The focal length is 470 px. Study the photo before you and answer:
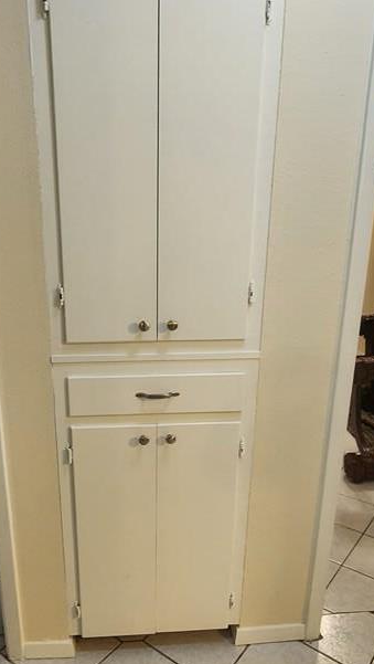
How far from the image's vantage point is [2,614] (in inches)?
57.3

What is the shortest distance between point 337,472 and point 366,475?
149 cm

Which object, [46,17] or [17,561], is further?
[17,561]

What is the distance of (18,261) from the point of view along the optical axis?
127 centimetres

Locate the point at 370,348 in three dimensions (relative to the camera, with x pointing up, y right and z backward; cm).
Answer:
(-14, 129, -352)

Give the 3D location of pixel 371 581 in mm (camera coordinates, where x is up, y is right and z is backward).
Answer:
(-1072, 783, -1989)

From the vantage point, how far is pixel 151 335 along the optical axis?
4.42ft

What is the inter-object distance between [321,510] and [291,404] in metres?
0.39

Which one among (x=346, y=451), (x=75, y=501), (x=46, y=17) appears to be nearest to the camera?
(x=46, y=17)

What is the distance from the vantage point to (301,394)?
148 cm

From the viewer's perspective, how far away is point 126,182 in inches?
49.8

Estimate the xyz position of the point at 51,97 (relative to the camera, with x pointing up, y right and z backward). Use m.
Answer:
(0.57, -0.34, -1.21)

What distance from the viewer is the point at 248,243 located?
1354mm

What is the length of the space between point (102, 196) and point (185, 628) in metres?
1.43

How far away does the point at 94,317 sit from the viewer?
131 cm

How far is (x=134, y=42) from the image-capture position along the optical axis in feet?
4.00

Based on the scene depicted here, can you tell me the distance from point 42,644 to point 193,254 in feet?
4.57

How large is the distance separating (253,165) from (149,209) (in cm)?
29

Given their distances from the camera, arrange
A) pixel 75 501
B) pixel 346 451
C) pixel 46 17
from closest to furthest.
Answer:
pixel 46 17
pixel 75 501
pixel 346 451

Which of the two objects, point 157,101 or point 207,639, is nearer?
point 157,101

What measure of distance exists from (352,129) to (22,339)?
105cm

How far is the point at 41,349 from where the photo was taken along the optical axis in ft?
4.33

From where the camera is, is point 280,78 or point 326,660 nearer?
point 280,78
